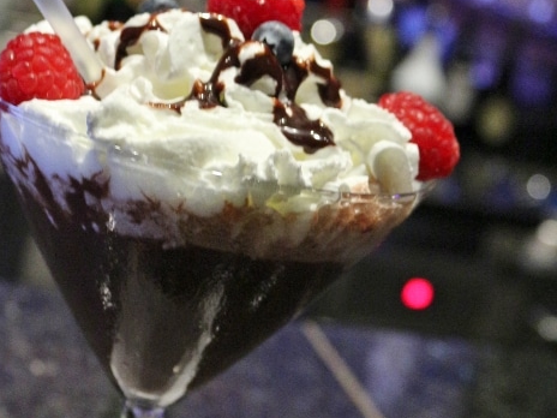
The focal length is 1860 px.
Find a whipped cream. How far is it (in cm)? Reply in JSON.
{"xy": [209, 120], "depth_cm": 42.3}
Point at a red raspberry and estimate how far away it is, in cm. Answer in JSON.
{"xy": [253, 3], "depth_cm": 46.9}
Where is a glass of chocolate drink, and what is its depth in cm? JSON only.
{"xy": [165, 332], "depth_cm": 44.8}
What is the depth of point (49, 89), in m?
0.422
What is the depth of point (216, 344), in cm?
45.7
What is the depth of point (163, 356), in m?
0.457
